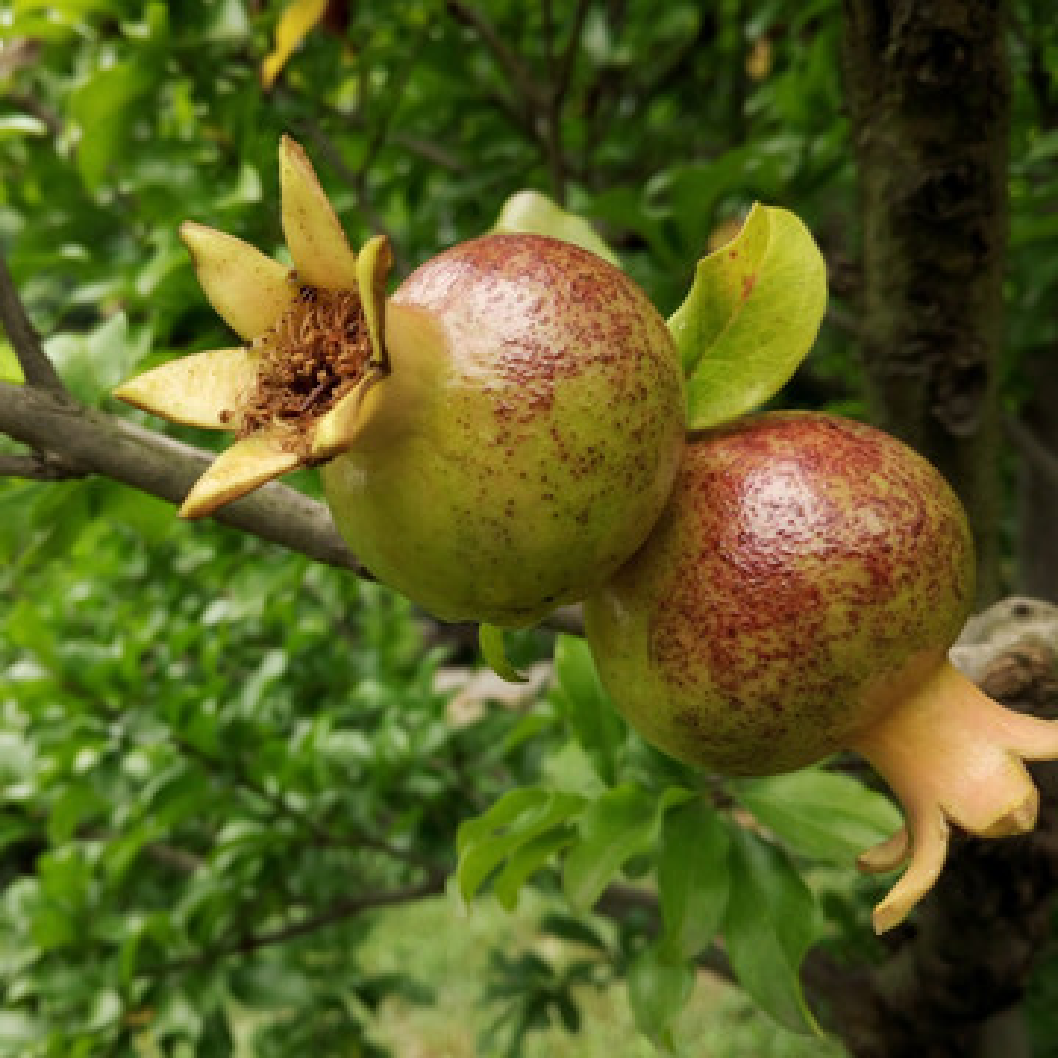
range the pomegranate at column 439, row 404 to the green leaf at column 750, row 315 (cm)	8.2
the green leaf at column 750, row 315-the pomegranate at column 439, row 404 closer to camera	pomegranate
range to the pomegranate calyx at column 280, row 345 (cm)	27.9
